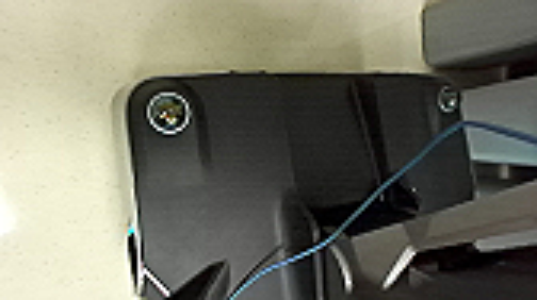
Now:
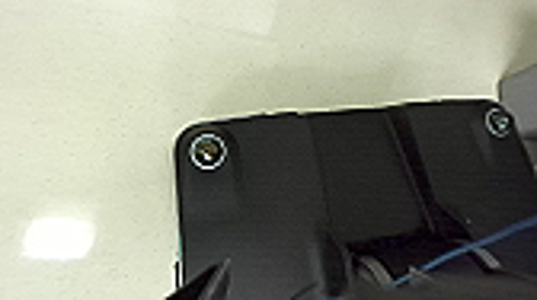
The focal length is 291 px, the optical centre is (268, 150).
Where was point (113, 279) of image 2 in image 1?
[41, 245]
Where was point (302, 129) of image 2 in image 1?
[273, 93]
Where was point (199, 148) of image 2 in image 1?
[159, 109]
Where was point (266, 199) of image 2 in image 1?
[234, 168]
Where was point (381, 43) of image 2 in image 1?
out of view
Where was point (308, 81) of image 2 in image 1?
[269, 33]
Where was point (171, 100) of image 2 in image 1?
[107, 38]
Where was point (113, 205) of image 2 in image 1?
[36, 163]
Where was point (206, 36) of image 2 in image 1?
out of view
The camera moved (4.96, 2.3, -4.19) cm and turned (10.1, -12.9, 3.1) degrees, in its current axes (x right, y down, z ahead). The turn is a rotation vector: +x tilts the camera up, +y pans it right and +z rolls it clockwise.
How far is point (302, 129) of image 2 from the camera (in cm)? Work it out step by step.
Match in image 1: (273, 93)
Lens distortion: small
Without the rotation = (273, 93) rotated by (-10.1, 12.9, -3.1) degrees = (338, 142)
Shift in x = 338 - 302 = 36 px
Pixels from centre = 338 - 268 = 70 px
Depth = (focal length * move right - pixels from centre * move ahead) / shift = (291 * 4.96 - 70 * (-4.19)) / 36 = (1443.36 - (-293.3)) / 36 = 1736.66 / 36 = 48.2 cm
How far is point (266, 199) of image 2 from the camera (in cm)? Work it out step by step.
Match in image 1: (234, 168)
Lens distortion: small
Without the rotation = (234, 168) rotated by (-10.1, 12.9, -3.1) degrees = (302, 221)
Shift in x = 302 - 266 = 36 px
Pixels from centre = 302 - 268 = 34 px
Depth = (focal length * move right - pixels from centre * move ahead) / shift = (291 * 4.96 - 34 * (-4.19)) / 36 = (1443.36 - (-142.46)) / 36 = 1585.82 / 36 = 44.1 cm
